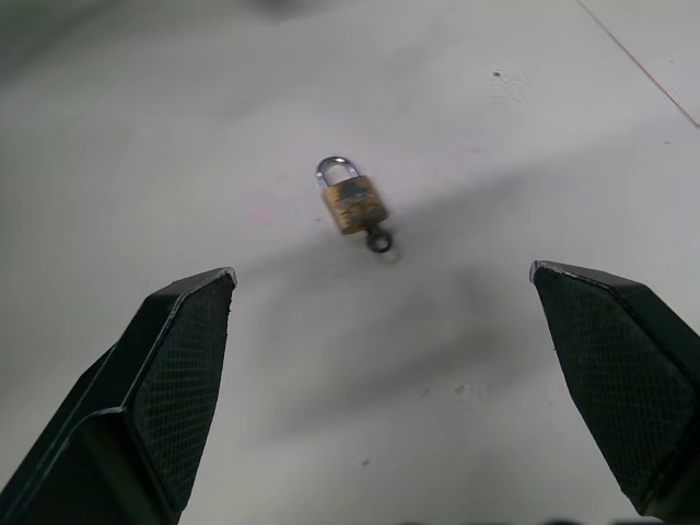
The spot at (423, 220) further away than the spot at (138, 477)?
yes
The tiny dark metal key at (378, 240) further away than the spot at (665, 476)?
yes
Tell me the distance from the viewpoint to the spot at (159, 302).
About 72 millimeters.
